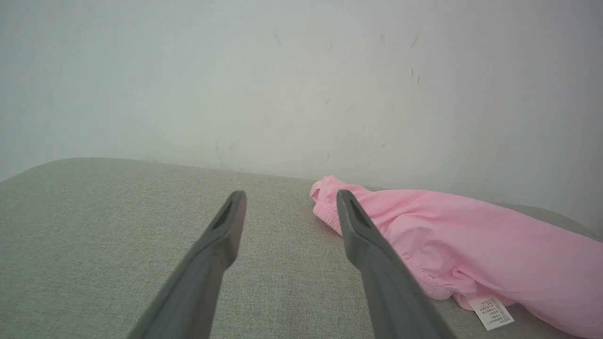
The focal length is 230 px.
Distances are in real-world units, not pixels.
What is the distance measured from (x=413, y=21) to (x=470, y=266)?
42.7 centimetres

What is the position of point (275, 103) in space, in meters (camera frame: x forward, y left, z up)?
(0.500, 0.055, 0.125)

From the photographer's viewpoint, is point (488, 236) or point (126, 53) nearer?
point (488, 236)

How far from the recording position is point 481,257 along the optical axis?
207mm

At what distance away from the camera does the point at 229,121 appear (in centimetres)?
51.7

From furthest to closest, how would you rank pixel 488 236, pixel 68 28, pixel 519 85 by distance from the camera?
1. pixel 519 85
2. pixel 68 28
3. pixel 488 236

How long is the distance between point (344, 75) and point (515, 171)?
534 millimetres

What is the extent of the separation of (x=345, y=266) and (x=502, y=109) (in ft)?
1.786

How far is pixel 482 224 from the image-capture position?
0.232 metres

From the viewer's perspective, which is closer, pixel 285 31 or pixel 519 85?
pixel 285 31

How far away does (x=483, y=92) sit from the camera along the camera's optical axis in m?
0.495

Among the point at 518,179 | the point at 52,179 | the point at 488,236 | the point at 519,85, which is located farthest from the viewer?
the point at 518,179

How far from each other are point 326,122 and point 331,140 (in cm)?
4.5

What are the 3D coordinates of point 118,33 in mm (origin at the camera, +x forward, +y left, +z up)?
(430, 351, 245)

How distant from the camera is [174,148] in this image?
0.545 meters

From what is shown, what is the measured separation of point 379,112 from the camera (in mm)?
512

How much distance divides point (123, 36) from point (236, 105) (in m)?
0.246

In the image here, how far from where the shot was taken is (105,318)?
0.549 ft

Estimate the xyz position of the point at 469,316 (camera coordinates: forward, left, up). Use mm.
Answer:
(206, -156, -144)

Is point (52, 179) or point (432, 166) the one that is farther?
point (432, 166)

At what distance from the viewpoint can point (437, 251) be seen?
22.5cm

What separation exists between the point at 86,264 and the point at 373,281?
0.875 feet

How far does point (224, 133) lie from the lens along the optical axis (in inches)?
20.87
